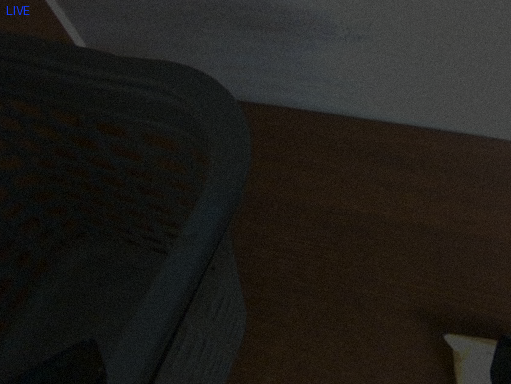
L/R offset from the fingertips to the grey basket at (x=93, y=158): Left by 15.5 cm.
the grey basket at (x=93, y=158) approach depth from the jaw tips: 21.2 cm.
